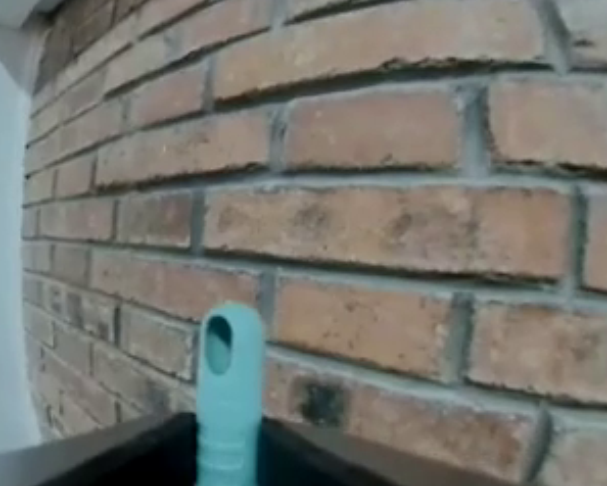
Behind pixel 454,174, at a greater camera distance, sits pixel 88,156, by 0.146 m.
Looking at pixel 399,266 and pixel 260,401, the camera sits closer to pixel 260,401.
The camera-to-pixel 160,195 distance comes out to 0.252 m.
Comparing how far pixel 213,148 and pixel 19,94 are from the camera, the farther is pixel 19,94.
